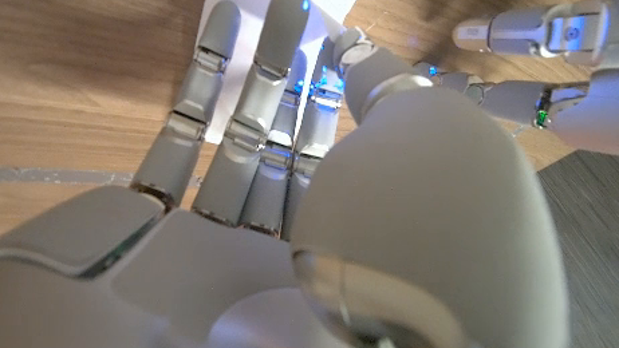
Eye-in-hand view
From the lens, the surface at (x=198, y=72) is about 114 millimetres away.
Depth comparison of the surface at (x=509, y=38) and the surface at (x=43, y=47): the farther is the surface at (x=509, y=38).
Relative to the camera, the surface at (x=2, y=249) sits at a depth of 49 millimetres.
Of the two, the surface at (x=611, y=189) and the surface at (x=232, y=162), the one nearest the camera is the surface at (x=232, y=162).
